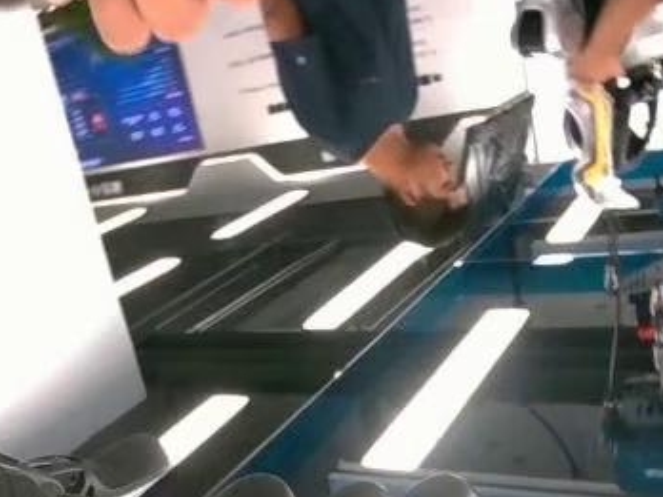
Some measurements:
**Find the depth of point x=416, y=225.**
Approximately 223.8 centimetres.

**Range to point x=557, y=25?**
Approximately 163.8 centimetres.

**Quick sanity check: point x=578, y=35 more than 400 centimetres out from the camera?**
No.

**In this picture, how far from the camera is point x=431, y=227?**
Approximately 222.8 centimetres.

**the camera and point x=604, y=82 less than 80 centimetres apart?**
No.

